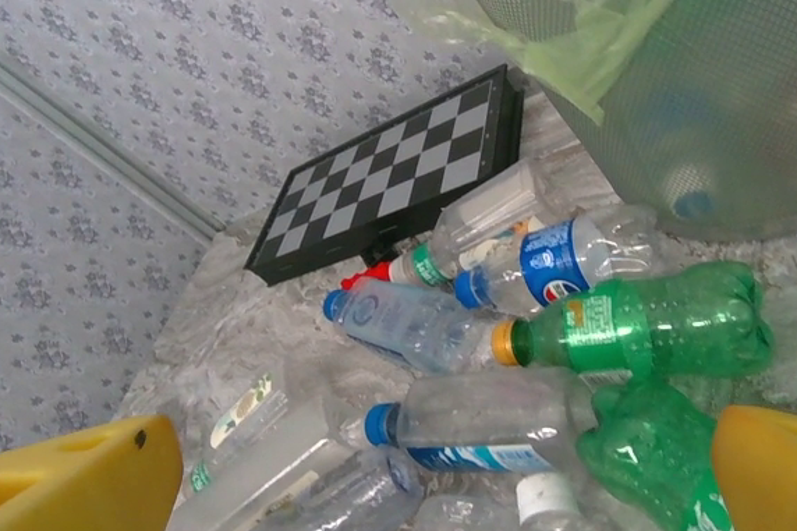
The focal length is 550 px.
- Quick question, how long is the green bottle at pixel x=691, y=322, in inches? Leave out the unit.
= 5.9
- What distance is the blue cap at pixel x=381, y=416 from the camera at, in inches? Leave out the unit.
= 14.9
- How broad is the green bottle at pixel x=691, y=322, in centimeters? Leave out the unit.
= 5.2
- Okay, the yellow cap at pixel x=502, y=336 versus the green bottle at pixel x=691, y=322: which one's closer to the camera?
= green bottle
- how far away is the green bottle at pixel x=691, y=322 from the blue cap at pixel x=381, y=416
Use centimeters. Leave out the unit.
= 21.4
